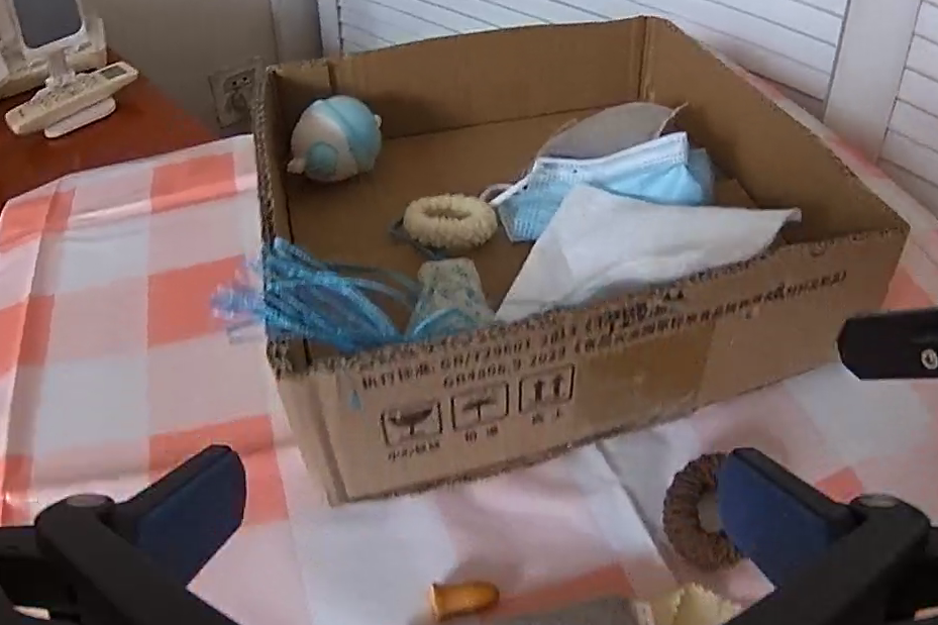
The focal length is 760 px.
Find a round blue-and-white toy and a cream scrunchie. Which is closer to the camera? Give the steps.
Round blue-and-white toy: pixel (340, 139), depth ~ 38.9 cm
Cream scrunchie: pixel (451, 220), depth ~ 35.0 cm
Comparison: 35.0 < 38.9
Closer to the camera: cream scrunchie
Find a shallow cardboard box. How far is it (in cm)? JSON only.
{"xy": [714, 351], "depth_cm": 27.9}
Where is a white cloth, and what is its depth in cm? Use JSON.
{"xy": [633, 245], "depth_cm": 31.1}
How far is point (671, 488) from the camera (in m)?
0.270
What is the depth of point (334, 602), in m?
0.248
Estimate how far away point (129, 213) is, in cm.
42.1
